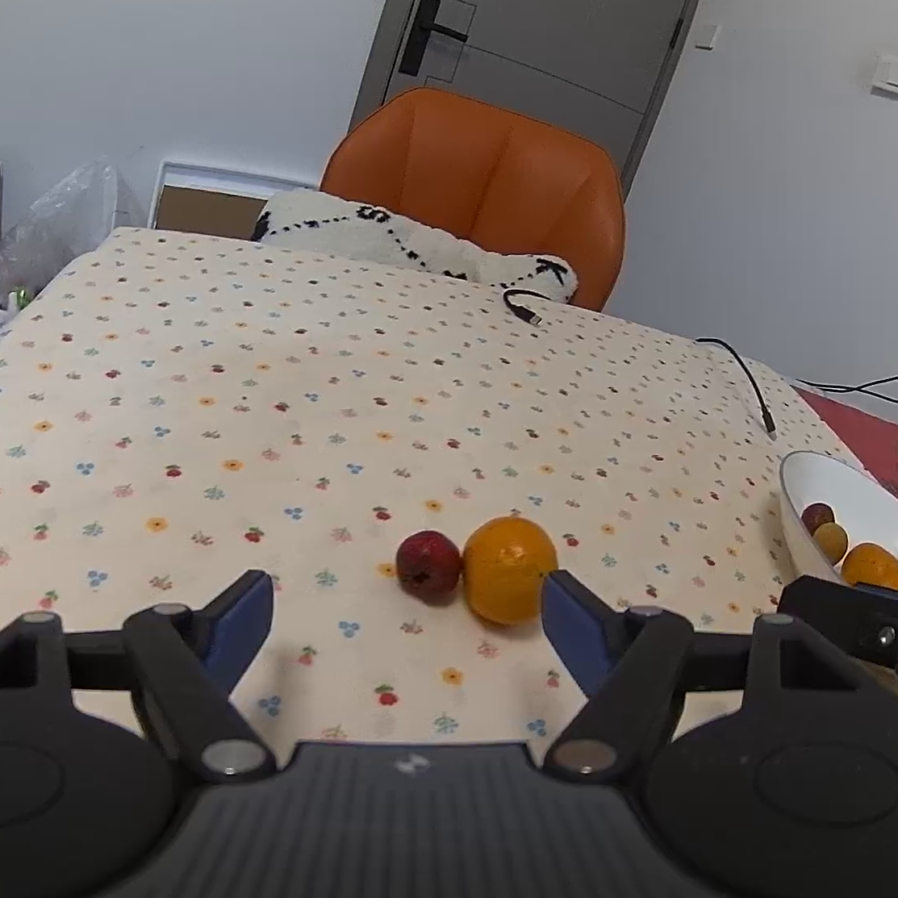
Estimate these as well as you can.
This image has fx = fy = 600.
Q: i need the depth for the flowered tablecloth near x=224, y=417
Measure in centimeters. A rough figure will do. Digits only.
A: 27
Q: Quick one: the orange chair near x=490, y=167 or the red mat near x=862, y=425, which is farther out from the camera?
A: orange chair
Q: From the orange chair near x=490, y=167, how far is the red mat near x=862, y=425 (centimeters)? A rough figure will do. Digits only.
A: 68
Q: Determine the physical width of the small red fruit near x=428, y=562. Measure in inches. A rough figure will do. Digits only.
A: 1
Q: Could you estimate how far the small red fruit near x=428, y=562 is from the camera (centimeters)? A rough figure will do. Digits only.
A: 21
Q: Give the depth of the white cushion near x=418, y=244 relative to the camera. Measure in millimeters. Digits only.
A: 841
